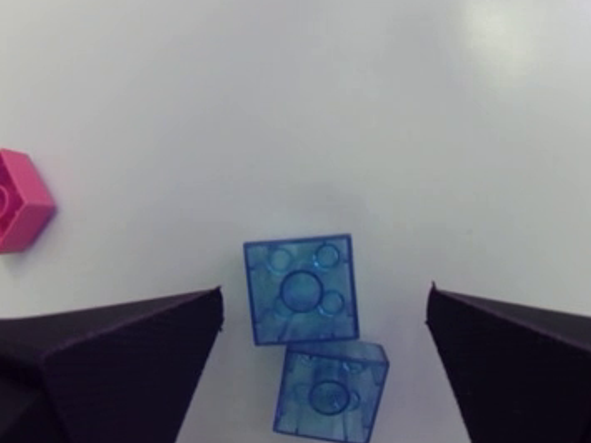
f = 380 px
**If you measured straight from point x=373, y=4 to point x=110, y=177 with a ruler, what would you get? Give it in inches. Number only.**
4.9

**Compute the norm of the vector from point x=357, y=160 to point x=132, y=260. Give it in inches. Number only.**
3.6

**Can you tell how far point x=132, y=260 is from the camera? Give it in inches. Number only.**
5.4

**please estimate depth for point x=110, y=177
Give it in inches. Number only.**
5.4

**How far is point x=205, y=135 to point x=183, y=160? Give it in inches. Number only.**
0.5

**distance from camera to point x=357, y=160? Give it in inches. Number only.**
5.1

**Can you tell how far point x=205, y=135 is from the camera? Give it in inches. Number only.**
5.3

